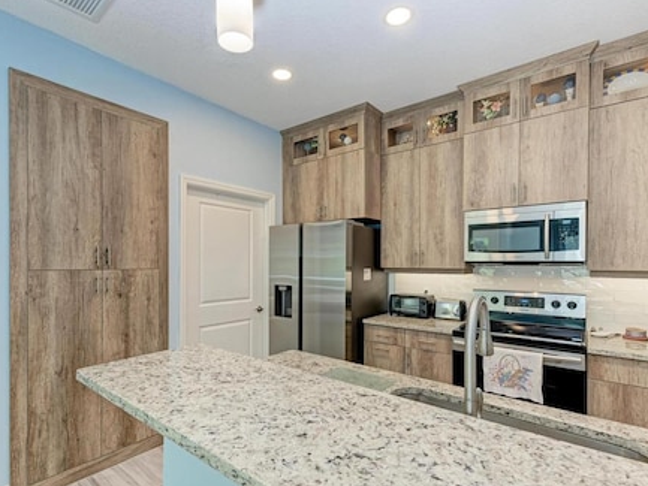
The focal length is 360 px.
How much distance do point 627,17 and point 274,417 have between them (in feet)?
9.34

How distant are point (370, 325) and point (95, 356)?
212 centimetres

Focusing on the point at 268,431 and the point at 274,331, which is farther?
the point at 274,331

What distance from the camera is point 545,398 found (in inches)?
92.4

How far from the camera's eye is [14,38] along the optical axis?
211cm

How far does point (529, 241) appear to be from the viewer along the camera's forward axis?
2681 mm

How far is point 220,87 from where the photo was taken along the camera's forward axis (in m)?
2.89

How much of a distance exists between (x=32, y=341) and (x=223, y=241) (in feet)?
5.33

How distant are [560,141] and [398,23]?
4.65 ft

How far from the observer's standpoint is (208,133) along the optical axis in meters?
3.16

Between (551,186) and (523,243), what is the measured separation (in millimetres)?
434

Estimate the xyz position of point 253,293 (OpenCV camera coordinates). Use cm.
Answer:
(-71, 52, 362)

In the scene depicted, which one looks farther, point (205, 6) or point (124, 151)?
point (124, 151)

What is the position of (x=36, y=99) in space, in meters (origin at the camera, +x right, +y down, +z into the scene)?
(-1.71, -0.85, 2.17)

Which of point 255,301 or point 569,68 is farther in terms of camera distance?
point 255,301

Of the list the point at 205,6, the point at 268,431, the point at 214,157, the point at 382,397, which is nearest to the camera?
the point at 268,431

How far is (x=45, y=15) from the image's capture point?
6.90 feet

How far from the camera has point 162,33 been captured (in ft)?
7.36

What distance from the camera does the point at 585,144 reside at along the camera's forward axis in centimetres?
253

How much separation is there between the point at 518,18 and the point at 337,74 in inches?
45.8

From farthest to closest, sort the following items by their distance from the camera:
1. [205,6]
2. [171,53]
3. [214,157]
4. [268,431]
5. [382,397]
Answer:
[214,157]
[171,53]
[205,6]
[382,397]
[268,431]

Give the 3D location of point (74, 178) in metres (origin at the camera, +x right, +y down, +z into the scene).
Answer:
(-1.59, -0.40, 2.30)

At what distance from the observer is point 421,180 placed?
3.34 meters
